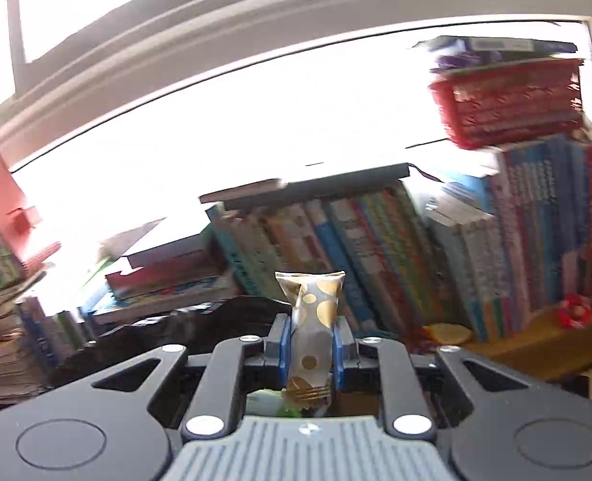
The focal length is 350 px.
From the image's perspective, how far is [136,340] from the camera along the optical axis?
32.8 centimetres

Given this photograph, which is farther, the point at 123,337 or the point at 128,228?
the point at 128,228

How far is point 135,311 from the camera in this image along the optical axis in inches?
15.73

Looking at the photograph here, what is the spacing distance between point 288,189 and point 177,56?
271 millimetres

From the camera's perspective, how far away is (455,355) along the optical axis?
8.1 centimetres

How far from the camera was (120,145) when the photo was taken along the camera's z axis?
604mm

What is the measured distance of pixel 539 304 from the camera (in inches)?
14.99

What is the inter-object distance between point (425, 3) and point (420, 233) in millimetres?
327

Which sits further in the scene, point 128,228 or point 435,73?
point 128,228

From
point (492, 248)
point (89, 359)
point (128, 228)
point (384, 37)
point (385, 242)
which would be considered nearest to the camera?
point (89, 359)

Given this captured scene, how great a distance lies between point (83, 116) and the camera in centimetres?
47.6

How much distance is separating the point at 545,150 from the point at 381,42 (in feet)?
1.073

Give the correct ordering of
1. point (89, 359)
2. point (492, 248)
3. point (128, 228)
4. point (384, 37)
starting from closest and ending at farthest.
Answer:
point (89, 359) < point (492, 248) < point (384, 37) < point (128, 228)

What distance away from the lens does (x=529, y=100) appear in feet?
1.054

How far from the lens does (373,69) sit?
1.752ft

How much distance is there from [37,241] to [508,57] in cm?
70.2

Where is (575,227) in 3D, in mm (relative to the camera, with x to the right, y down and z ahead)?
(356, -15, 350)

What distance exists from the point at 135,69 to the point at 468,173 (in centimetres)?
47.4

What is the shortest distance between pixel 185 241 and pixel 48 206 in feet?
1.730

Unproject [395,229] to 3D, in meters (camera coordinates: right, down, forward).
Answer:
(0.115, -0.013, 0.400)

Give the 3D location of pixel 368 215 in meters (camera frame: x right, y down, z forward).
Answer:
(0.082, -0.029, 0.398)

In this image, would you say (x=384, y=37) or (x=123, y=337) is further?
(x=384, y=37)

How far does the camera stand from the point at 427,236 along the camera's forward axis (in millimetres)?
399
